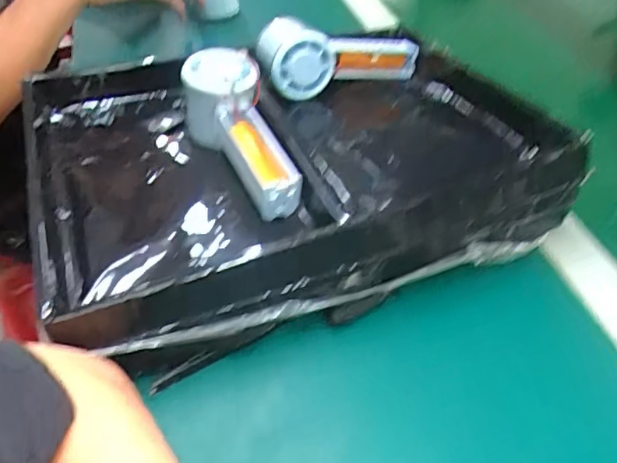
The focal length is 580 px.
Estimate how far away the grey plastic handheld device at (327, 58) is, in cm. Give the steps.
Edges: (255, 45), (412, 75)
Physical size: about 15.2 cm
Apparent size = sqrt((412 - 255)^2 + (75 - 45)^2) = 160 px
Depth = focal length * physical size / apparent size = 580 * 15.2 / 160 = 55.1 cm
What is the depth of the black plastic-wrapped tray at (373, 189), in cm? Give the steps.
Edges: (28, 235), (587, 160)
Physical size: about 45.0 cm
Apparent size = sqrt((587 - 28)^2 + (235 - 160)^2) = 564 px
Depth = focal length * physical size / apparent size = 580 * 45.0 / 564 = 46.3 cm
